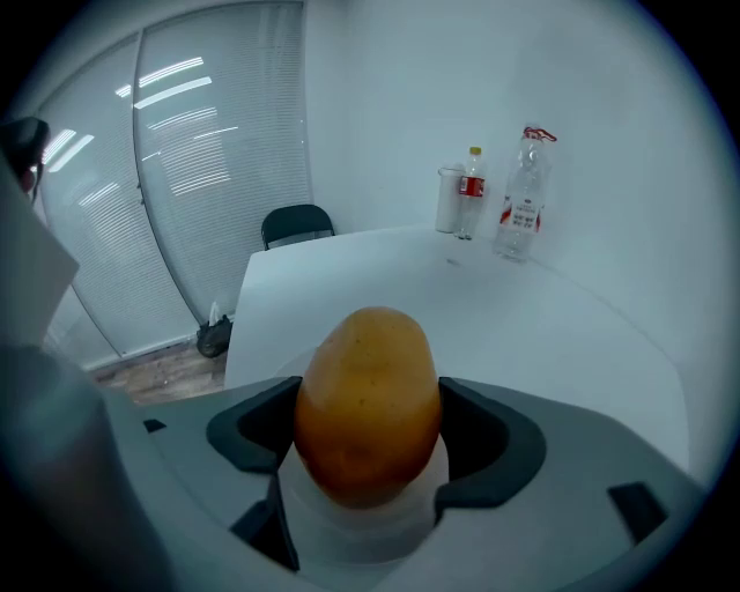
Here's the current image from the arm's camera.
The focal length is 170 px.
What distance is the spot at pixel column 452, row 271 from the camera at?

29.7 cm

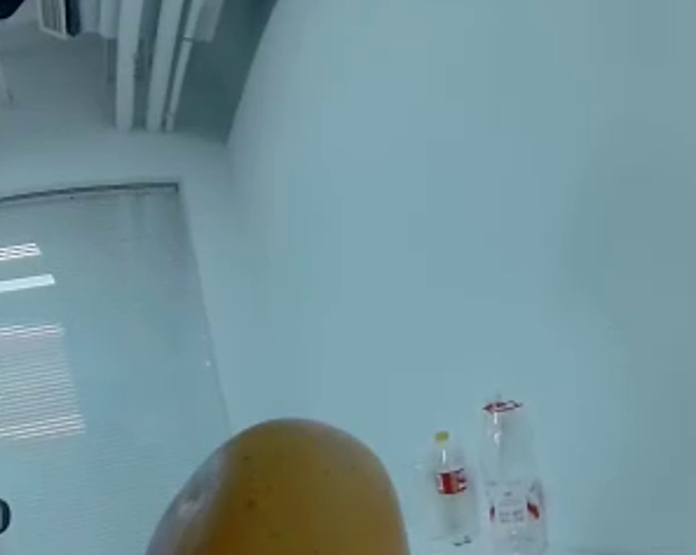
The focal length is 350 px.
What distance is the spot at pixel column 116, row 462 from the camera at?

109.1 cm

